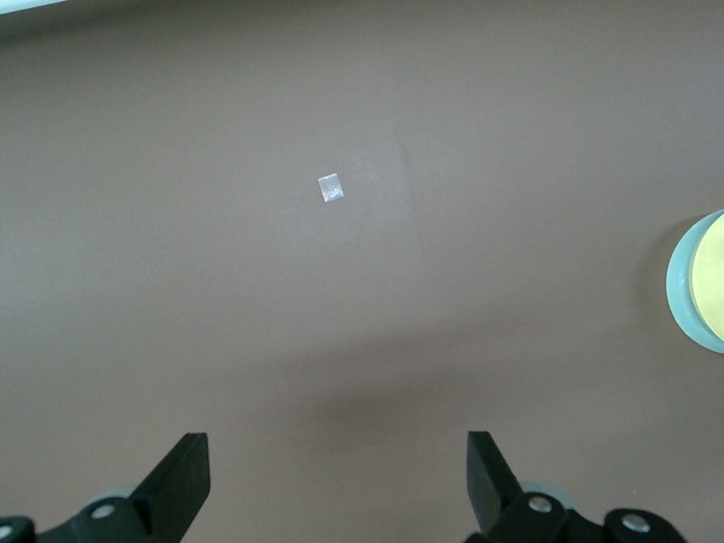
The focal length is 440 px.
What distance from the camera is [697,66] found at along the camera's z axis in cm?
51.4

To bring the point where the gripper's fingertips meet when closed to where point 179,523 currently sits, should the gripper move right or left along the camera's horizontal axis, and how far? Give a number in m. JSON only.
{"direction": "left", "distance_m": 0.044}

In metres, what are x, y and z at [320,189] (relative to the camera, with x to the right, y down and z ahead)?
(-0.054, -0.105, 0.529)

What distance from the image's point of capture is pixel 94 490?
21.85 inches

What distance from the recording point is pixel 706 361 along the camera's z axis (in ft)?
1.756

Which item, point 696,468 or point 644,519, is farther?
point 696,468

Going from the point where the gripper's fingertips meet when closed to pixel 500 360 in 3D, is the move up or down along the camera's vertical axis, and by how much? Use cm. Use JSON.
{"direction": "down", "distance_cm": 4.1}

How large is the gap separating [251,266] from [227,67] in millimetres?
241

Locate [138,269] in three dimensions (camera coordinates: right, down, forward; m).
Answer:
(-0.280, -0.008, 0.539)

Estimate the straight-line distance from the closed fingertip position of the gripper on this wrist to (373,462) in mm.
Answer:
420

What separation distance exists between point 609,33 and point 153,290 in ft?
2.066

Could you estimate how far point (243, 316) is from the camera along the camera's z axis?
540 mm

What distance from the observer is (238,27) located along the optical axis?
1.706 feet

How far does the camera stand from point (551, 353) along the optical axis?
0.536 metres

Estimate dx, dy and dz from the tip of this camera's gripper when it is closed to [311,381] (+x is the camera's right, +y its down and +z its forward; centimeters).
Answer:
(-5.6, 6.8, 37.8)

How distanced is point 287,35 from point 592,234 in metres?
0.437

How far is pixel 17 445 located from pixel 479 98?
0.718 m

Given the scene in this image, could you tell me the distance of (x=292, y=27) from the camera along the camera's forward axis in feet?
1.703

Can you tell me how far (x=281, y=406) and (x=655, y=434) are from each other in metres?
0.467

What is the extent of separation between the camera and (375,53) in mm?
519

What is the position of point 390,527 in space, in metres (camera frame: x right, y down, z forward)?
(0.032, 0.318, 0.551)

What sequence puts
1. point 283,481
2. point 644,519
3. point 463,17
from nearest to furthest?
point 644,519
point 463,17
point 283,481

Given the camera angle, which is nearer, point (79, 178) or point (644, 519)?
point (644, 519)

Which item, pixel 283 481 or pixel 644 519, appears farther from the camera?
pixel 283 481

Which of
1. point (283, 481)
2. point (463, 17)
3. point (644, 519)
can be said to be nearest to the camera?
point (644, 519)

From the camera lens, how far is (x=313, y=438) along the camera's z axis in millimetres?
547

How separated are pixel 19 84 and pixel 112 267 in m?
0.246
